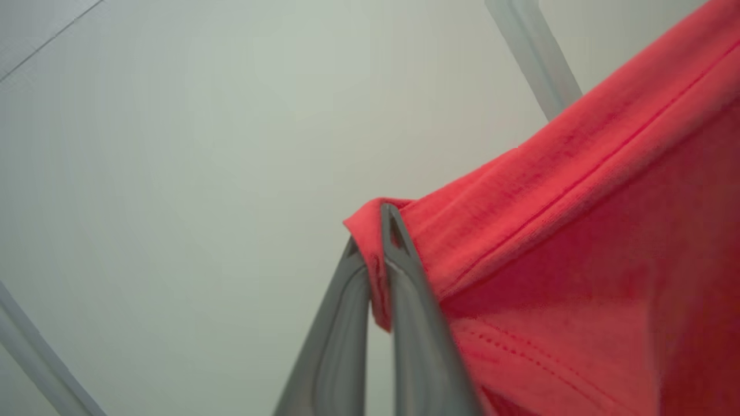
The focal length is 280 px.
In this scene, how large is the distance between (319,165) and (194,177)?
20.5 cm

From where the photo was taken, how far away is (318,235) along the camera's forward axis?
464mm

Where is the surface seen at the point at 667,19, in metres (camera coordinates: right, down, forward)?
(0.483, -0.292, 0.421)

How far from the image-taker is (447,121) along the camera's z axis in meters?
0.445

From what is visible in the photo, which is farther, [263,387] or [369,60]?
[263,387]

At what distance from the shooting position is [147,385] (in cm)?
48.5

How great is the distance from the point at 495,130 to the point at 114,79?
613 mm

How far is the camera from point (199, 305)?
47.1cm

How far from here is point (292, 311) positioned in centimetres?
47.7

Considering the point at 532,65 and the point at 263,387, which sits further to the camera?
the point at 263,387

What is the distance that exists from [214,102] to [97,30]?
8.65 inches

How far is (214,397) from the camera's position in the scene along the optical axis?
1.611 feet

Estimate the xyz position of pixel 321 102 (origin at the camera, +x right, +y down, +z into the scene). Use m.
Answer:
(-0.076, -0.152, 0.442)

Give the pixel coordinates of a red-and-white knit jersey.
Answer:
(578, 231)

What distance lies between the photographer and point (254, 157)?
45.1cm

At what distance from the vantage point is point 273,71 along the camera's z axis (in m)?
0.435

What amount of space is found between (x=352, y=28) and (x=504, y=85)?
254mm
